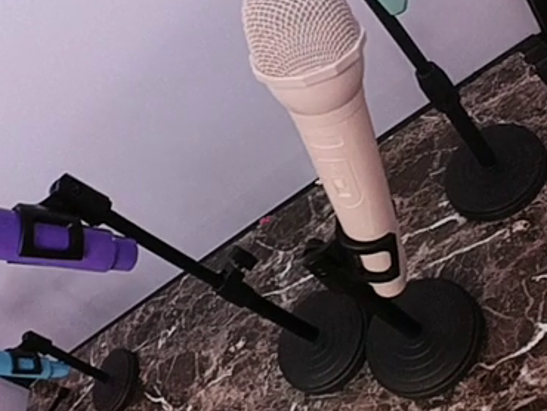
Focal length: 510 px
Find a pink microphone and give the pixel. (331, 117)
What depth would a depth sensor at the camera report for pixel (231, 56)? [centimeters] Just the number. 56.3
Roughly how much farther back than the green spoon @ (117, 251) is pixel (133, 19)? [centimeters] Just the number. can't see any green spoon
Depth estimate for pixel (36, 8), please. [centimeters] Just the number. 50.0
